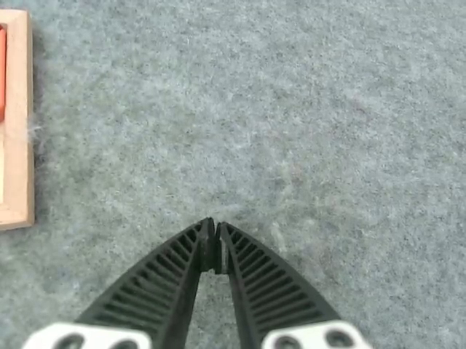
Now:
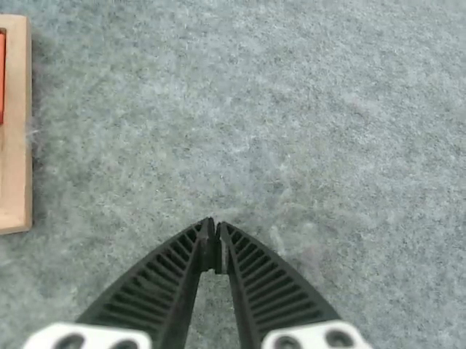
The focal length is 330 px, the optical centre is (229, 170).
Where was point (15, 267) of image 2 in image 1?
[18, 263]
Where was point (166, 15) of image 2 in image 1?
[167, 10]
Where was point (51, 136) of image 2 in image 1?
[53, 132]
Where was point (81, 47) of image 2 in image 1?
[82, 43]
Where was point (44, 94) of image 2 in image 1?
[45, 90]
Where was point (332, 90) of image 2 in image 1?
[334, 86]
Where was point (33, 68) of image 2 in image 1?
[34, 64]
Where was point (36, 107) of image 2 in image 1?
[38, 103]
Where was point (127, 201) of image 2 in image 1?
[128, 198]
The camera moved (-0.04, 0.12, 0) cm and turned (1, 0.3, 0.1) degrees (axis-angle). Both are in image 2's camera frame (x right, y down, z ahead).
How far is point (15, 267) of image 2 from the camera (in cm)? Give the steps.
Match in image 1: (18, 263)
Lens distortion: small
Corrected for the turn = (18, 263) rotated by (-1, -0.3, -0.1) degrees = (15, 270)
Shift in y = 270 - 267 = 3 px, too small to triangulate
Depth ≈ 14.8 cm
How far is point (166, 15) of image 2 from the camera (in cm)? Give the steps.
Match in image 1: (167, 10)
Lens distortion: small
Corrected for the turn = (167, 10) rotated by (-1, -0.3, -0.1) degrees = (165, 17)
Shift in y = 17 - 15 = 2 px, too small to triangulate
Depth ≈ 22.4 cm
